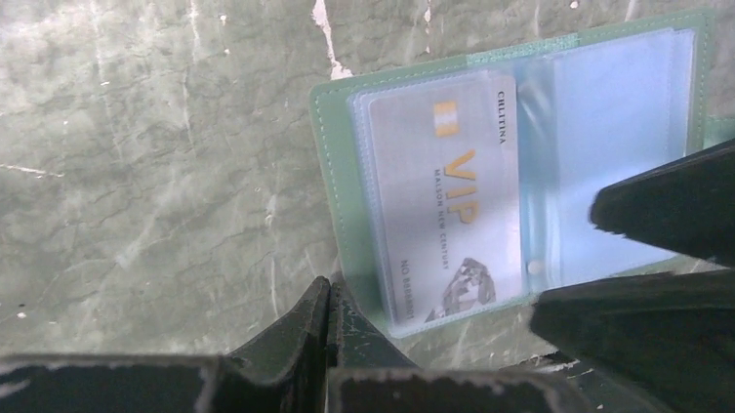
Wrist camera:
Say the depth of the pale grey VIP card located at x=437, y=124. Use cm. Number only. 14.3
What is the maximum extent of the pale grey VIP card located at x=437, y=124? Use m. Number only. 0.089
